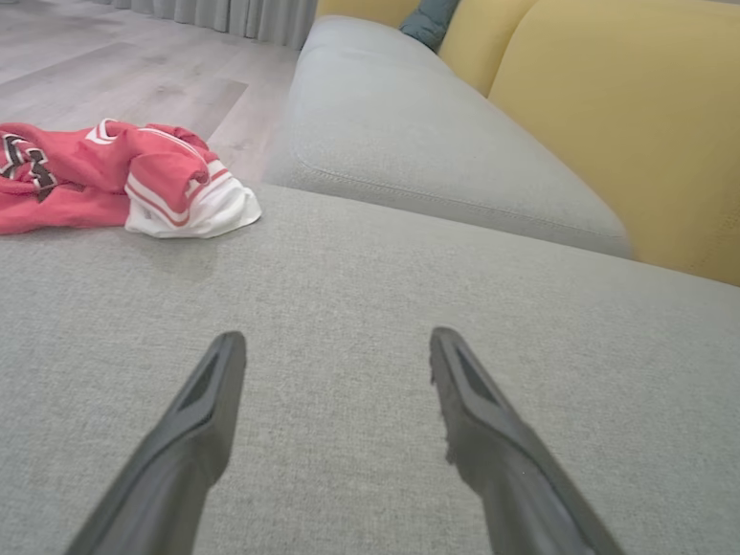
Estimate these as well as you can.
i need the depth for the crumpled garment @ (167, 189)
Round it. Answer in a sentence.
The range from the camera to the crumpled garment @ (167, 189) is 28 cm.

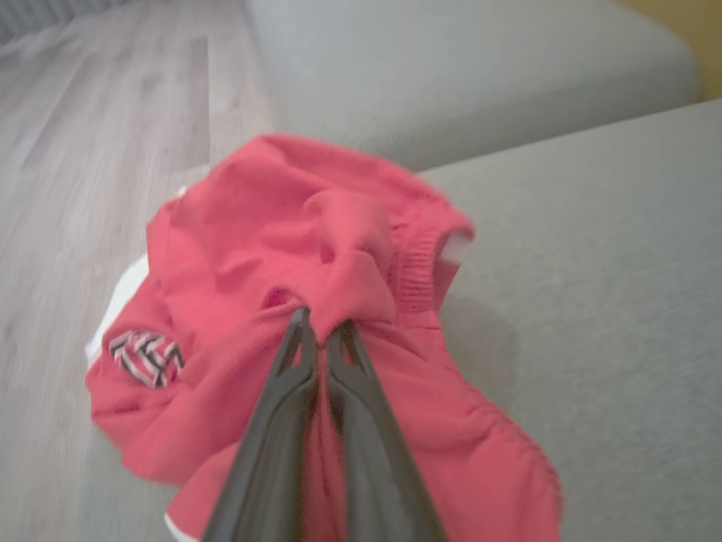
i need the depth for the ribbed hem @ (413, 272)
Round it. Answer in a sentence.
The range from the camera to the ribbed hem @ (413, 272) is 16 cm.

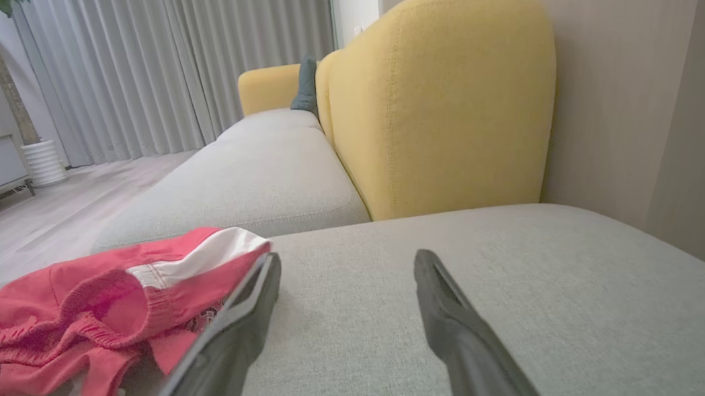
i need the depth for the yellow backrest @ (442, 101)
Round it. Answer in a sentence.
The range from the camera to the yellow backrest @ (442, 101) is 55 cm.

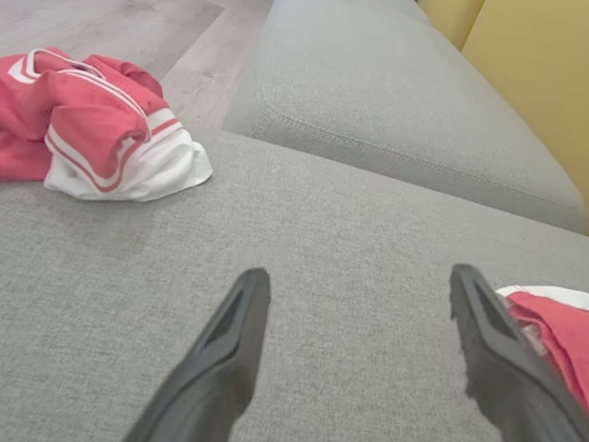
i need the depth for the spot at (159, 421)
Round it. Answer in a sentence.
The range from the camera to the spot at (159, 421) is 7 cm.

